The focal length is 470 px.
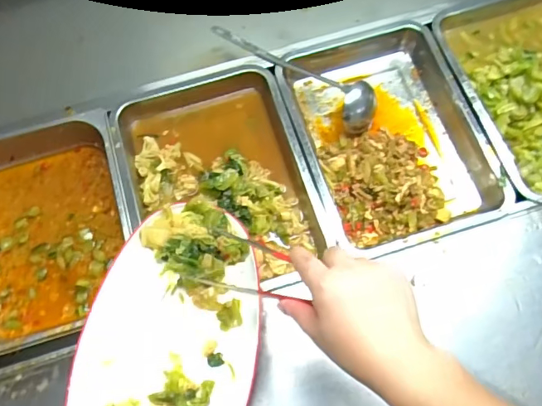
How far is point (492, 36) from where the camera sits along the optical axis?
759mm

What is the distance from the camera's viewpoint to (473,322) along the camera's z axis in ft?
1.962

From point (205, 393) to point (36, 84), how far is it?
670mm

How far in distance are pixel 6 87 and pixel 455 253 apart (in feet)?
2.658

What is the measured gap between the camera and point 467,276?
615 millimetres

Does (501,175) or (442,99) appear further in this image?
(442,99)

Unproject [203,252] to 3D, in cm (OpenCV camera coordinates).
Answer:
(-8.1, 5.9, 56.1)

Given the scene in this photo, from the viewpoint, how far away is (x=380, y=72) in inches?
29.82

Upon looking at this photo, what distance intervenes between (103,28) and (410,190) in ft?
1.985

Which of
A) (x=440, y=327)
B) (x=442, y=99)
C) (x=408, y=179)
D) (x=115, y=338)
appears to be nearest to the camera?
(x=115, y=338)

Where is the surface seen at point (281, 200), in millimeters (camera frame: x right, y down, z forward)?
(15, -3, 673)

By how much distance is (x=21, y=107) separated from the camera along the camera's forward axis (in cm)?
85.9

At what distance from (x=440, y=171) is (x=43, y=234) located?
23.83 inches

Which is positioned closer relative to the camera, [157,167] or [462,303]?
[462,303]

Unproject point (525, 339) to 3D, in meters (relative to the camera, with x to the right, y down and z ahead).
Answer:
(0.325, 0.174, 0.594)

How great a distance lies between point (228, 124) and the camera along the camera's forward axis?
735mm

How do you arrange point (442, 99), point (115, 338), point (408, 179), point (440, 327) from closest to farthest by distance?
1. point (115, 338)
2. point (440, 327)
3. point (408, 179)
4. point (442, 99)

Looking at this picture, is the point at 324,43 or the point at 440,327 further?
the point at 324,43

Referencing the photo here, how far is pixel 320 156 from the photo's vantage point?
0.705 meters

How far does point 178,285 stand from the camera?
1.789 ft

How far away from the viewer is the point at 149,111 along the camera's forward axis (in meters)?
0.721

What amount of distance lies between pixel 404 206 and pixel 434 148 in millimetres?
115

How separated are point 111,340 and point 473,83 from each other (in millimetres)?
617
